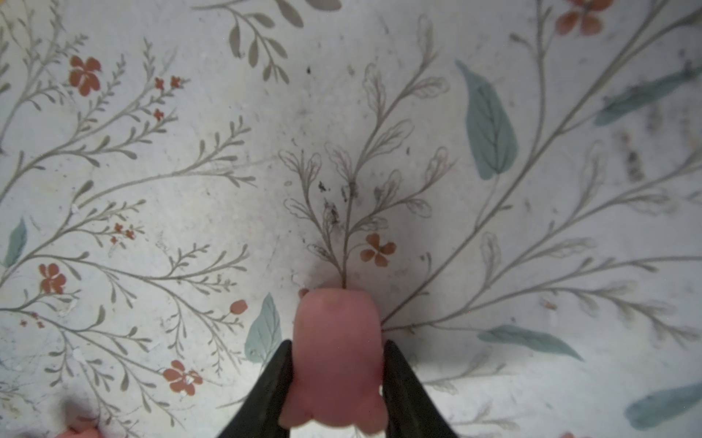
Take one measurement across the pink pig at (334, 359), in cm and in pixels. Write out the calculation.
True span ~ 3.0 cm
Edges: (292, 357), (383, 363)
Span in the image = sqrt((383 - 292)**2 + (363 - 357)**2) = 91 px
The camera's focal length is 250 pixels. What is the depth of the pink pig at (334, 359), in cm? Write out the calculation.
Distance from the camera = focal length * true span / span in the image = 250 * 3.0 / 91 = 8.2 cm
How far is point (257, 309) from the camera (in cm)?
10.2
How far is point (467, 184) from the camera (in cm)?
8.1
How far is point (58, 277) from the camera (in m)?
0.115
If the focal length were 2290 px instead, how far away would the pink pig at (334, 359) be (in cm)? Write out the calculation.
Distance from the camera = focal length * true span / span in the image = 2290 * 3.0 / 91 = 75.5 cm
